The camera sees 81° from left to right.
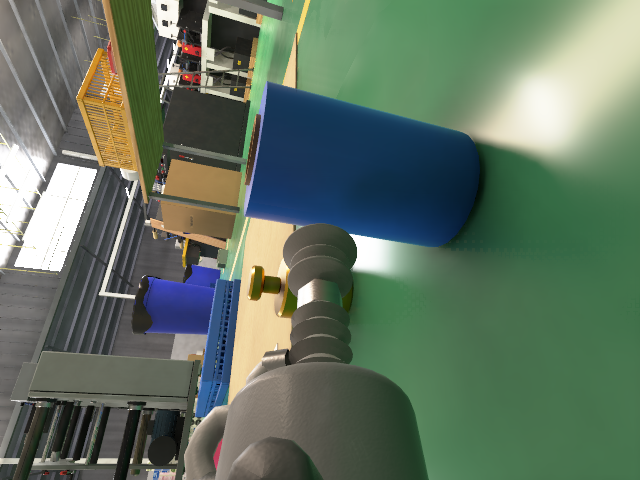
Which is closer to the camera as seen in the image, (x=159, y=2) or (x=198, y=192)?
(x=198, y=192)

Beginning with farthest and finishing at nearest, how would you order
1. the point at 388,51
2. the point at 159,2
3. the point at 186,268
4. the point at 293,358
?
the point at 186,268
the point at 159,2
the point at 388,51
the point at 293,358

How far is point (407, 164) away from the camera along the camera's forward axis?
155 mm

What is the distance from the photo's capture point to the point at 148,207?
50.445 ft

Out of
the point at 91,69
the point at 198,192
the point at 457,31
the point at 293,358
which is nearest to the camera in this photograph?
the point at 293,358

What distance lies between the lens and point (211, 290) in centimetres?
379.8

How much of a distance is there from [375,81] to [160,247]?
16.077 metres

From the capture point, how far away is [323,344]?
8.8 centimetres

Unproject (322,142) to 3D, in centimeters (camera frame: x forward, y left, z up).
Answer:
(14.6, -0.1, 3.8)

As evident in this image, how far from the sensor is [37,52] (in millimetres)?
10041

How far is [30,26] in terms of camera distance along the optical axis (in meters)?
9.545

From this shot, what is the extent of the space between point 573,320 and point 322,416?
0.306 ft

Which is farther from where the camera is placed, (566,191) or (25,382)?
(25,382)

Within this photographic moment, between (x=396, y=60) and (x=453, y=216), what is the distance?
171 millimetres

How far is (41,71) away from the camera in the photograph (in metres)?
10.256

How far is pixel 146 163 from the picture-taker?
2.621m

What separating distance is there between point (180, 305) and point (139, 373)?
1150mm

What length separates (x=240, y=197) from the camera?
10.854ft

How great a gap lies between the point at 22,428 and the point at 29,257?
14.503ft

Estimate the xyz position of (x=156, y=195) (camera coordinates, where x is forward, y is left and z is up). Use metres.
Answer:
(2.878, 1.263, 0.344)

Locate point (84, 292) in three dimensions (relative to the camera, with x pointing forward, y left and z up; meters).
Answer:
(11.190, 7.072, -1.576)

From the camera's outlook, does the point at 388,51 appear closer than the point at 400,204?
No

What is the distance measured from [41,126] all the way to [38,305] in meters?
5.094
